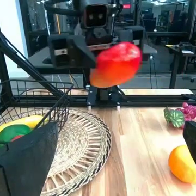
Prompt: How far away is the mango at pixel <115, 64> from the hand's fingertips, in cm? Just the number.
Response: 16.9

